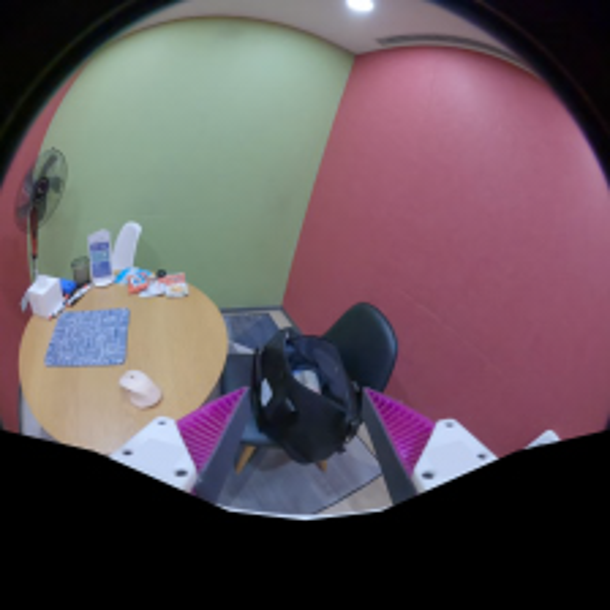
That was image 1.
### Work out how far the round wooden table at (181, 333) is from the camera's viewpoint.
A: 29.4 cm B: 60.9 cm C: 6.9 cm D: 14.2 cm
B

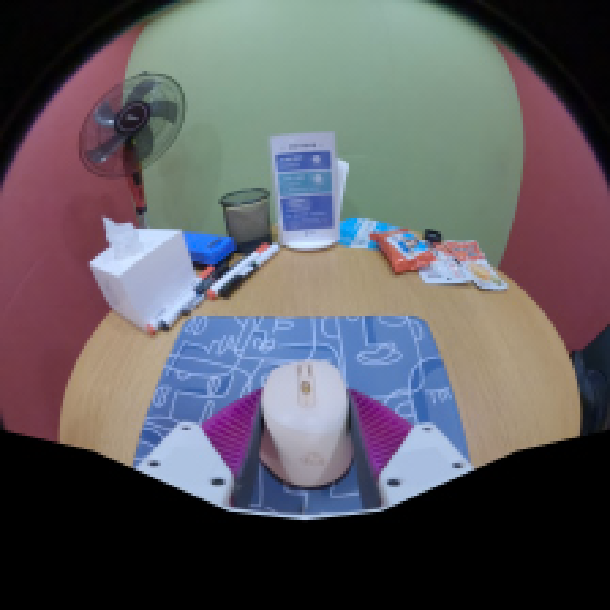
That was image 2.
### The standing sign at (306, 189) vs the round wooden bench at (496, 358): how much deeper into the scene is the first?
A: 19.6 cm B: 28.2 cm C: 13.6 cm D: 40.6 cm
C

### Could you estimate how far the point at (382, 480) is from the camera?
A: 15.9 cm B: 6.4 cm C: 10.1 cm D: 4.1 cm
B

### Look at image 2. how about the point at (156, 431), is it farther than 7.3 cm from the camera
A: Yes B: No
A

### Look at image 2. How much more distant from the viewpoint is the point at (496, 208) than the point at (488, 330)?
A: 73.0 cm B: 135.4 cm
A

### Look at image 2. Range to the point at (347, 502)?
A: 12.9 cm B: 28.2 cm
A

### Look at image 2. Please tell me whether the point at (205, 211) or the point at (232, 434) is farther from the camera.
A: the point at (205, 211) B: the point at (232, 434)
A

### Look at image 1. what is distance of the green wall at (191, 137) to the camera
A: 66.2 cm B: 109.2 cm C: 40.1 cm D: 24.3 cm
B

